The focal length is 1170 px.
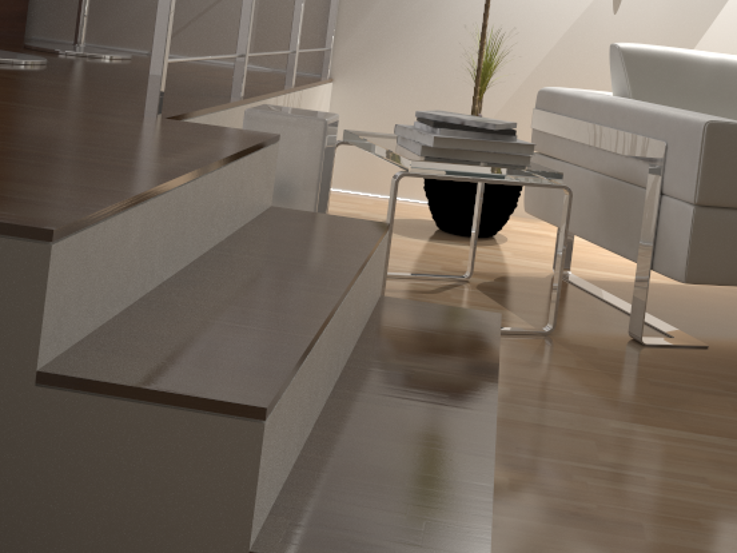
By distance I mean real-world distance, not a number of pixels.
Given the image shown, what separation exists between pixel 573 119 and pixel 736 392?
3.13 feet

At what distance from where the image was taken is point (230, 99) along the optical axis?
10.2ft

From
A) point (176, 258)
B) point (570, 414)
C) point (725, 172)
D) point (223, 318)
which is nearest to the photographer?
point (223, 318)

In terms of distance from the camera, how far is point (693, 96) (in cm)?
340

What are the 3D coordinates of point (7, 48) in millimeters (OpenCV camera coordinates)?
(-1255, -780, 4009)

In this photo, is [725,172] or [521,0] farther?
[521,0]

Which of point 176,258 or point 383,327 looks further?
point 383,327

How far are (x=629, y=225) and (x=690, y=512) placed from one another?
1168 mm

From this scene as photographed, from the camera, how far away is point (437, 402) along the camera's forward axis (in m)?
1.84

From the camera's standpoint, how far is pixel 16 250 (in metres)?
1.27

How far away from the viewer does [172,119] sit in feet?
8.26

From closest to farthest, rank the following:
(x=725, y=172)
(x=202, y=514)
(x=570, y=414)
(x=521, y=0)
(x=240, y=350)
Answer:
(x=202, y=514)
(x=240, y=350)
(x=570, y=414)
(x=725, y=172)
(x=521, y=0)

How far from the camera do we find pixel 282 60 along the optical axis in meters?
4.69

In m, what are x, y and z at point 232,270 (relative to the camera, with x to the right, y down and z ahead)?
(-0.21, -0.01, 1.85)

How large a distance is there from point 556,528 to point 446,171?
1098mm

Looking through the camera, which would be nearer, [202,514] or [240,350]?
[202,514]

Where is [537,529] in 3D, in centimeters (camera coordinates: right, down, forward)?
(25, 36, 183)

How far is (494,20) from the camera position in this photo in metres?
4.55

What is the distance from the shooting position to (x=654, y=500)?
1.99 meters

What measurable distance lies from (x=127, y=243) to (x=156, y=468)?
0.34 m

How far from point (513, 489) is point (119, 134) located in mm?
906

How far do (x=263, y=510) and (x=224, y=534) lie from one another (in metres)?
0.07

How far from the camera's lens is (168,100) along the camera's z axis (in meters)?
2.85
